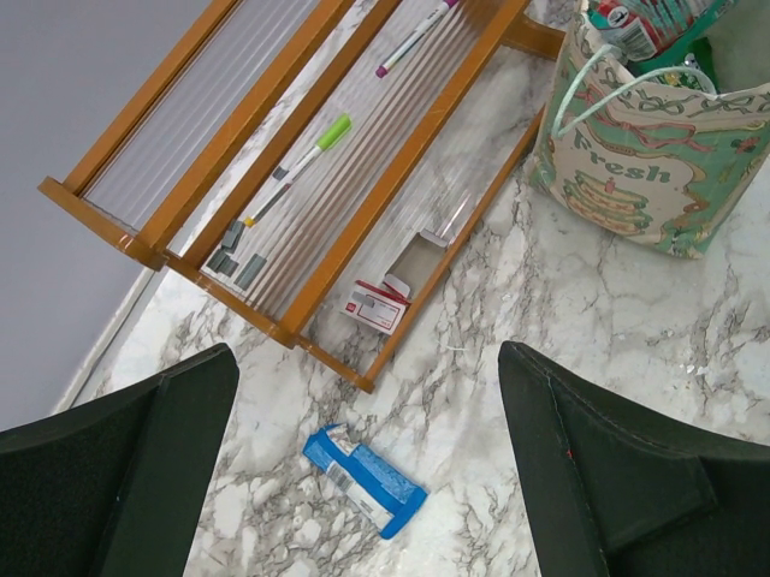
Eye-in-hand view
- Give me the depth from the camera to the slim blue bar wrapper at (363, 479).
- 476 mm
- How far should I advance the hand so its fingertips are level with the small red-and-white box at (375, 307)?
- 247 mm
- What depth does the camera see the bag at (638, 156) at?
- 352 mm
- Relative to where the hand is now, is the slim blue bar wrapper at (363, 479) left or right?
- left
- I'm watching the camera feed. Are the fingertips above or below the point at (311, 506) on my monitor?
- above
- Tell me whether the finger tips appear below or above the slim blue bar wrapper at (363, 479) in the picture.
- above
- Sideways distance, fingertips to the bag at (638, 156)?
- right 197 mm
